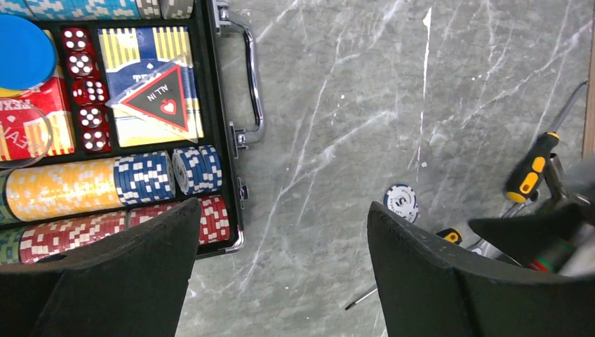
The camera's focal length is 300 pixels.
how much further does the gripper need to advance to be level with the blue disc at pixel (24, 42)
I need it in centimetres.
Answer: About 11.6 cm
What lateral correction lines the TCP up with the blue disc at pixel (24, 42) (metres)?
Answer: Left 0.182 m
